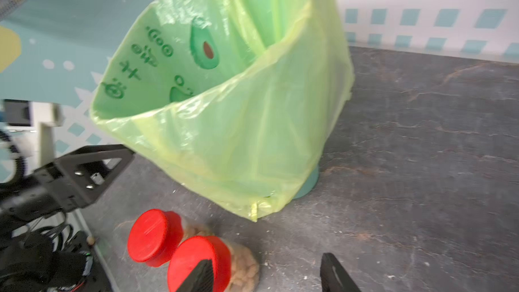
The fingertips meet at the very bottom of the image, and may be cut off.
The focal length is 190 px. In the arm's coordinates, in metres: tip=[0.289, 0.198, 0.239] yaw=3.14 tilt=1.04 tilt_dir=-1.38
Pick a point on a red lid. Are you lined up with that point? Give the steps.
Red lid: at (154, 228)
Spot straight below the gripper: (310, 286)
Offset right in the image: about -0.184 m
Offset up in the image: about 0.060 m
Image right, in the arm's axes = (cos(yaw), sin(yaw)) = (cos(3.14), sin(3.14)) = (-1.000, 0.002)
Image up, in the arm's axes = (-sin(yaw), cos(yaw)) = (-0.002, -1.000)
Move = offset right * image right + offset up * image up = -0.184 * (-1.000, 0.002) + 0.060 * (-0.002, -1.000) = (0.184, -0.060) m
Target = tip + move = (0.289, 0.198) + (0.184, -0.060) = (0.473, 0.138) m
Length of the move = sqrt(0.184^2 + (-0.060)^2) = 0.194 m
Lined up (within 0.02 m)? 0.194 >= 0.02, so no
